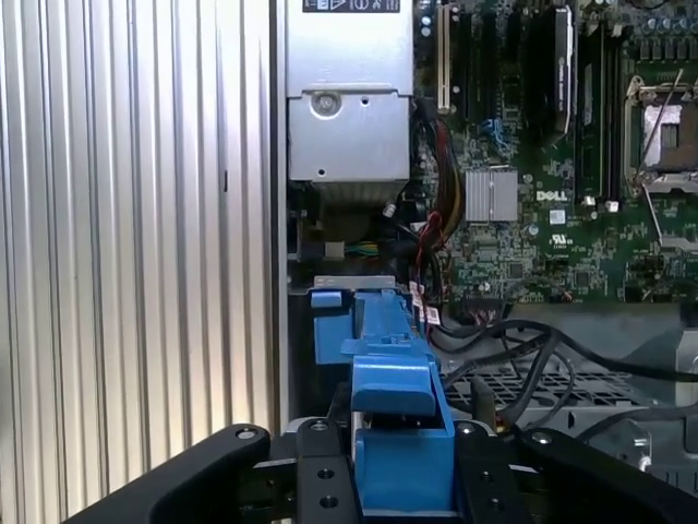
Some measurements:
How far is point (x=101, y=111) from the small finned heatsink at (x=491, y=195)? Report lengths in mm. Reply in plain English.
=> It comes to 353 mm.
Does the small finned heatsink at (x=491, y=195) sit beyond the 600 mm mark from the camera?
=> no
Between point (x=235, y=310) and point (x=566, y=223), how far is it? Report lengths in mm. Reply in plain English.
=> 302 mm
